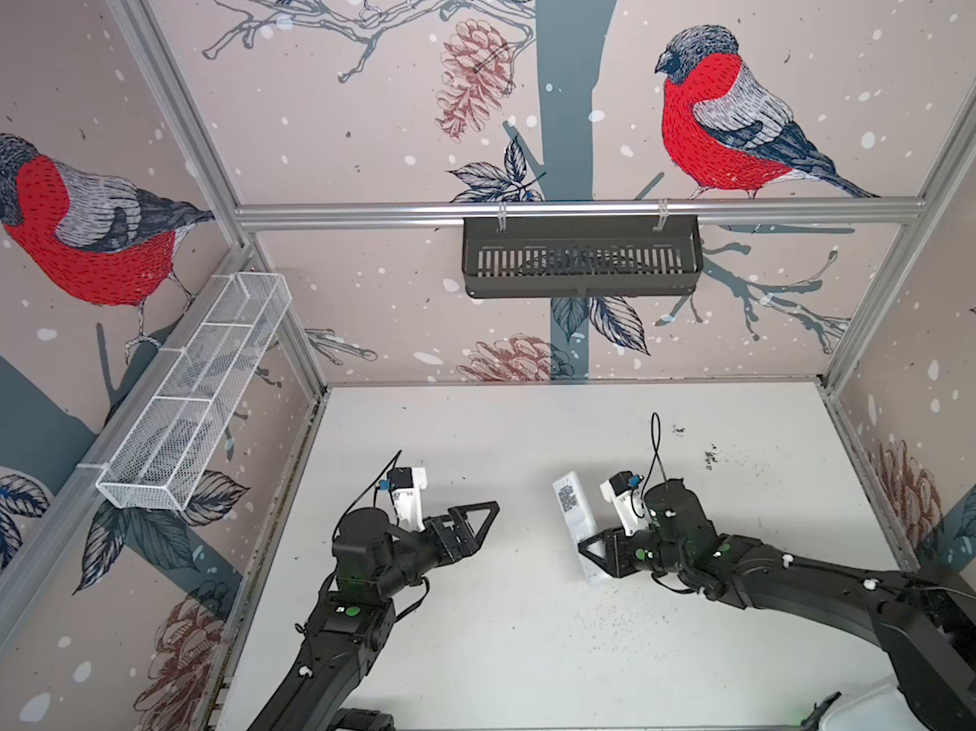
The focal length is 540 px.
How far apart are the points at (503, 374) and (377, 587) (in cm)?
73.1
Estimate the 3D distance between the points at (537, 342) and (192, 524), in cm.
74.5
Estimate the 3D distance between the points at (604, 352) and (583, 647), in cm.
65.7
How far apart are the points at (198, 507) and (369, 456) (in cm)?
32.2
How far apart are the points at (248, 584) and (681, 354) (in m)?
1.006
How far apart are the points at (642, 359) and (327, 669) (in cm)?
93.2
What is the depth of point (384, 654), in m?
0.633
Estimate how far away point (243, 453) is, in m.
1.026
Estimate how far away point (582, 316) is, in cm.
117.3
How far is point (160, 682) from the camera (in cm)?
78.8
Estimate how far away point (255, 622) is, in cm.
90.1
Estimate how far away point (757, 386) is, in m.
1.269
